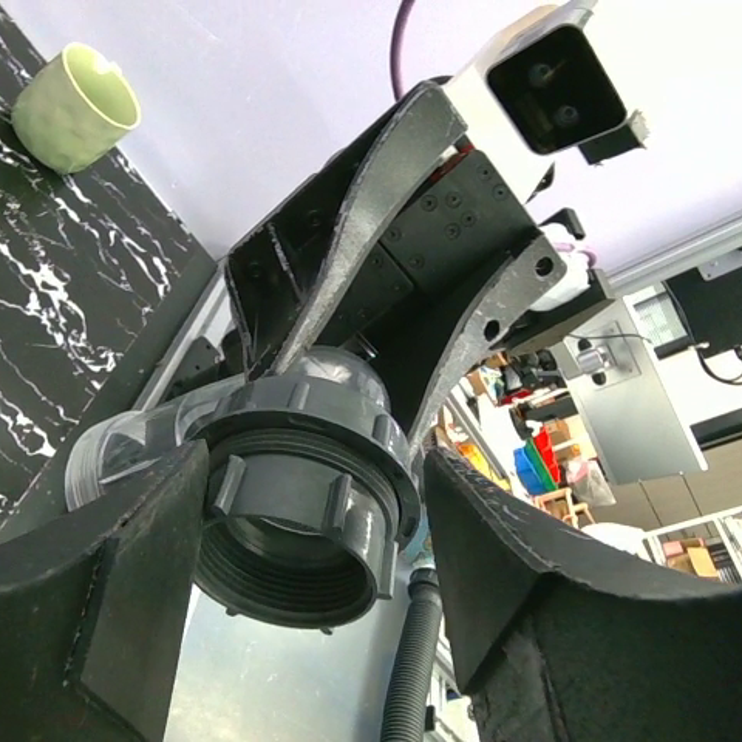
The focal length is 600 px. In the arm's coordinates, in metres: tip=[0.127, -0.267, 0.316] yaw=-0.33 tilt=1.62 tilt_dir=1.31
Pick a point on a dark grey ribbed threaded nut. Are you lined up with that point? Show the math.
Dark grey ribbed threaded nut: at (305, 495)
Spot straight below the gripper: (314, 454)
Offset right in the image ~ -0.003 m
Offset up in the image ~ -0.013 m
Image right, in the arm's axes = (cos(yaw), sin(yaw)) = (cos(-0.33), sin(-0.33)) = (0.946, -0.324)
Image up, in the arm's axes = (-sin(yaw), cos(yaw)) = (0.324, 0.946)
Move = offset right * image right + offset up * image up = -0.003 * (0.946, -0.324) + (-0.013) * (0.324, 0.946) = (-0.007, -0.011) m
Target = tip + move = (0.127, -0.267) + (-0.007, -0.011) = (0.120, -0.278) m
Length of the move = sqrt((-0.007)**2 + (-0.011)**2) = 0.013 m
Lined up (within 0.02 m)? 0.013 < 0.02, so yes
